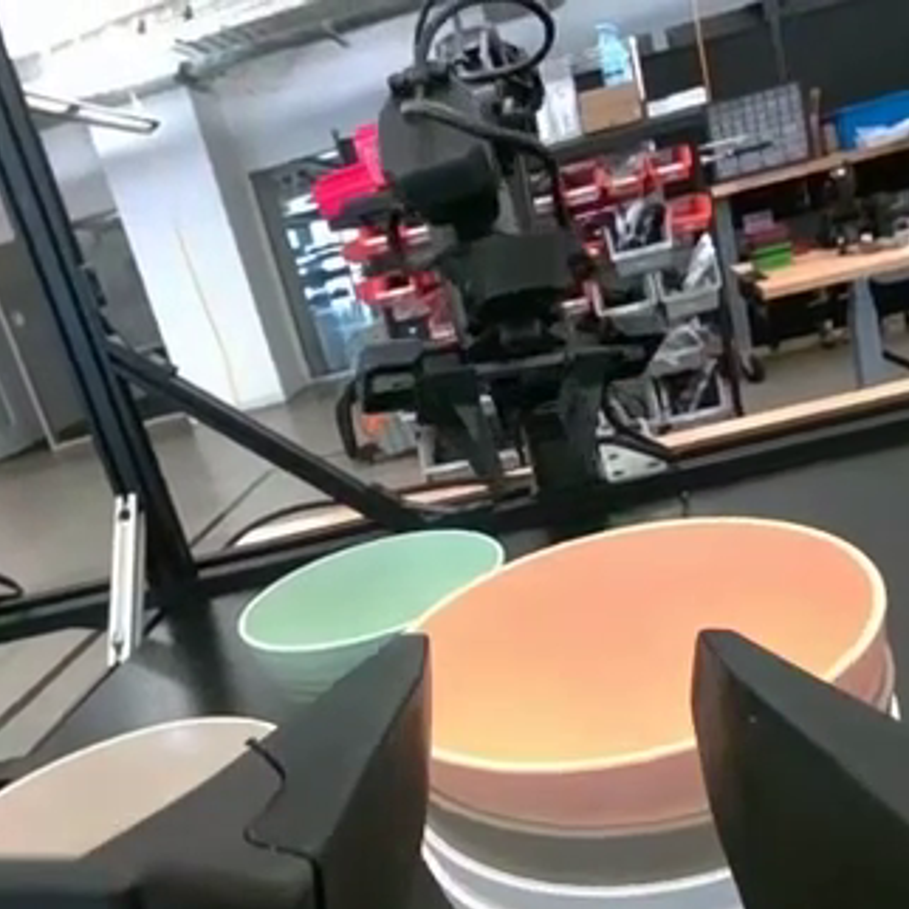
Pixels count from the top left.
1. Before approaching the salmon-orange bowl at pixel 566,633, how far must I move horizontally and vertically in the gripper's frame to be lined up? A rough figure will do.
right by 24 millimeters and down by 109 millimeters
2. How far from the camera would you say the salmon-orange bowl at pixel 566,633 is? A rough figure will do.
344 millimeters
